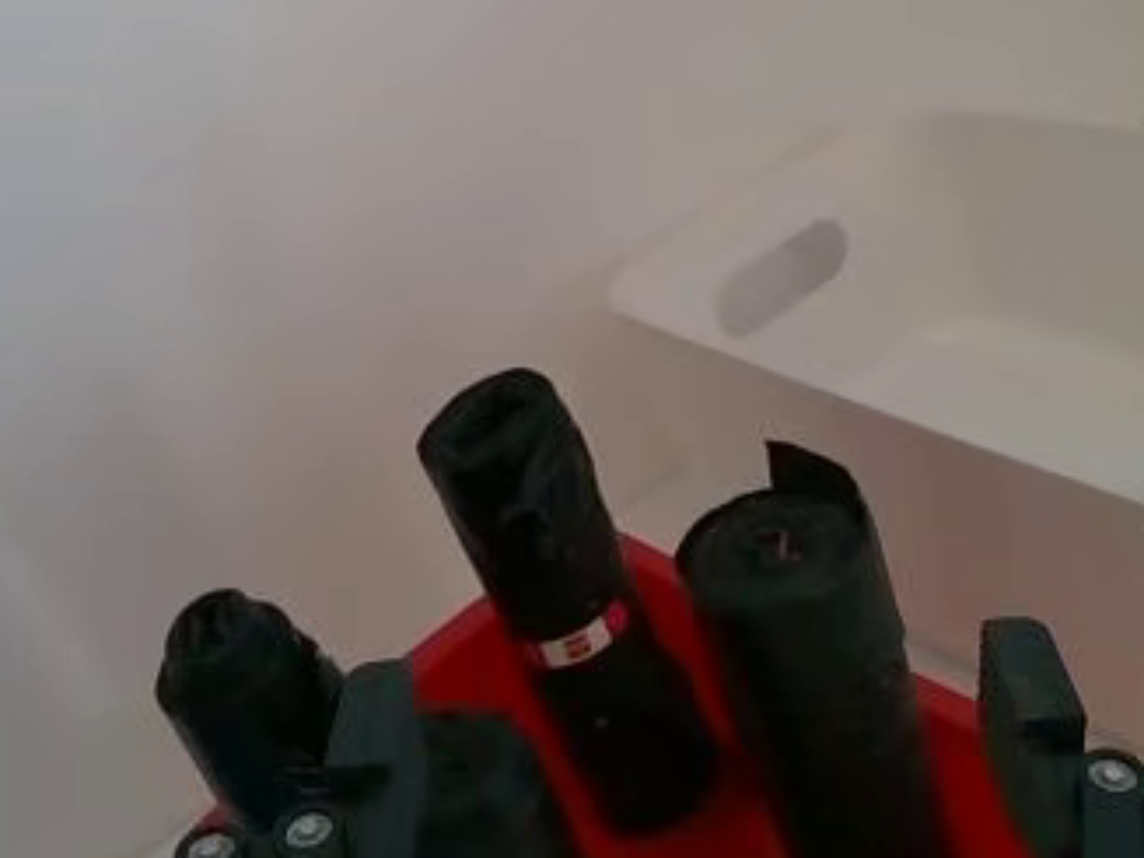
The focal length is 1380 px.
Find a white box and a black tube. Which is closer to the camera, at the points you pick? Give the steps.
White box: pixel (967, 302), depth ≈ 65.3 cm
Black tube: pixel (788, 583), depth ≈ 29.5 cm
Depths: 29.5 < 65.3
Closer to the camera: black tube
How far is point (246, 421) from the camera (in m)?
0.513
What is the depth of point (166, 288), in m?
0.489
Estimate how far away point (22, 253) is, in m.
0.458
